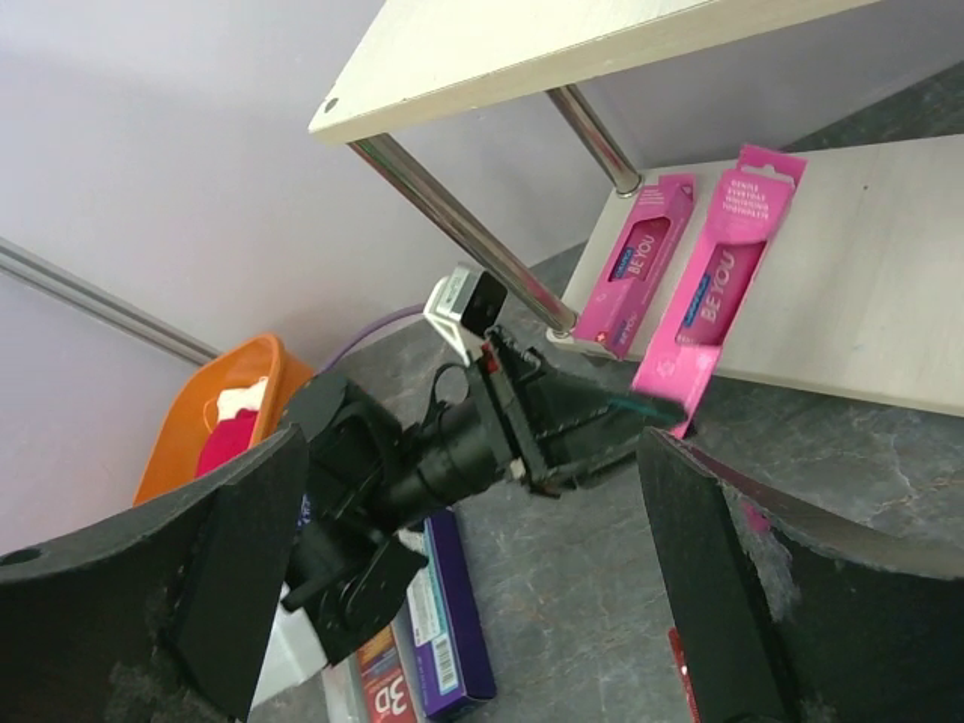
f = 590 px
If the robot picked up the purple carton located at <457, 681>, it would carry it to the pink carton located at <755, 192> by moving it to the right in the frame.
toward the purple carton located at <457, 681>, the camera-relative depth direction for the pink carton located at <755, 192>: farther
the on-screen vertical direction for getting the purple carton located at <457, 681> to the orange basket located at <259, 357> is up
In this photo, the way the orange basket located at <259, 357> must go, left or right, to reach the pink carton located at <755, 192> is right.
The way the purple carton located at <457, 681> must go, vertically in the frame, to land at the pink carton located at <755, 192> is up.
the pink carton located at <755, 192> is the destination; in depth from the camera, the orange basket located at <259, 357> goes closer
